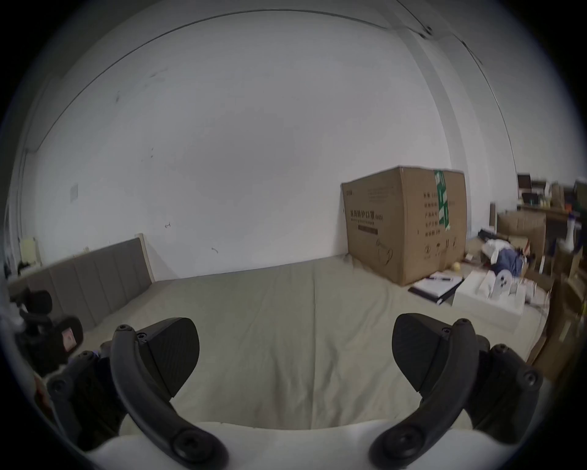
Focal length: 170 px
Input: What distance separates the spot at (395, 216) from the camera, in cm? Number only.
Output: 65
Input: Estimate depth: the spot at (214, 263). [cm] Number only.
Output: 112
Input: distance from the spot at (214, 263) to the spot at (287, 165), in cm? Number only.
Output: 83
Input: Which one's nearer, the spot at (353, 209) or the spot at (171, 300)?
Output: spot at (171, 300)
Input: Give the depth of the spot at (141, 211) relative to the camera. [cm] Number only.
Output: 99
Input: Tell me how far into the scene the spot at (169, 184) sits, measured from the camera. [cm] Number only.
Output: 100
